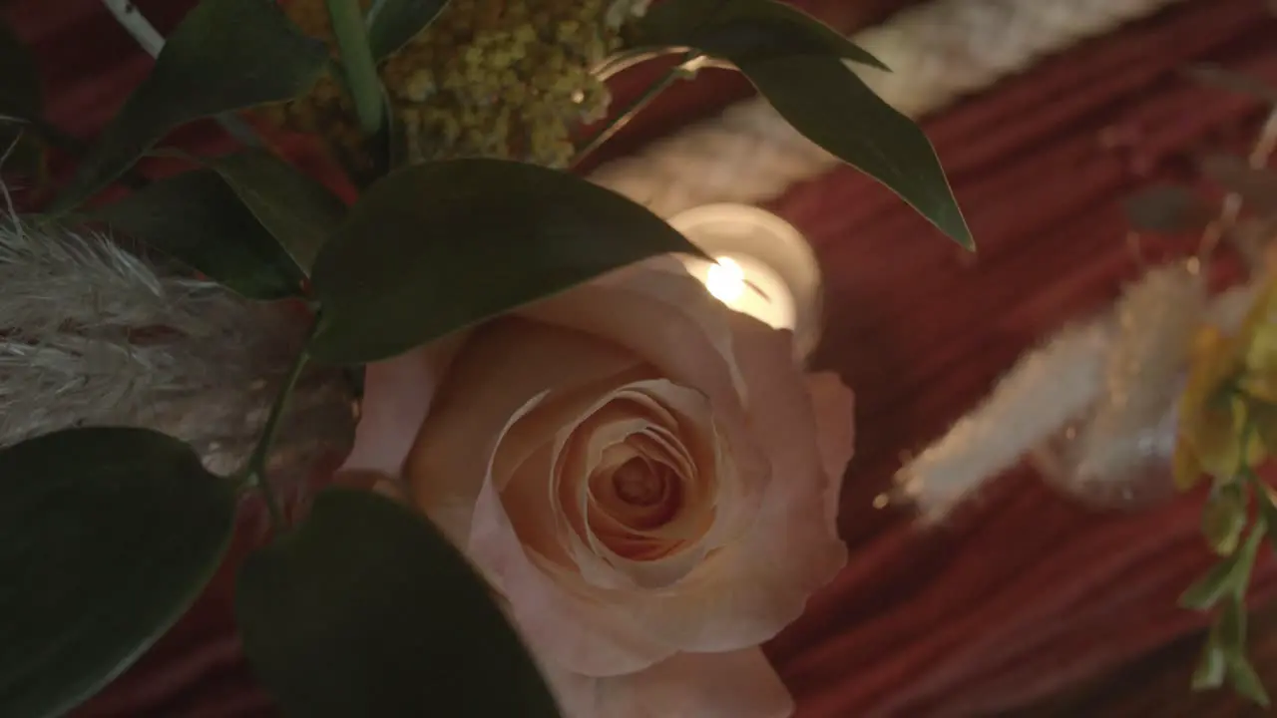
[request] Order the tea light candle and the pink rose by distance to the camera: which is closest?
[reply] The pink rose
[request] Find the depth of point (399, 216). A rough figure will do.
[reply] 0.20 m
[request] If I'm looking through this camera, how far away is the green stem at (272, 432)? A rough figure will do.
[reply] 0.21 m
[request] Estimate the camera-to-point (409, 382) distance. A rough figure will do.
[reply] 0.22 m
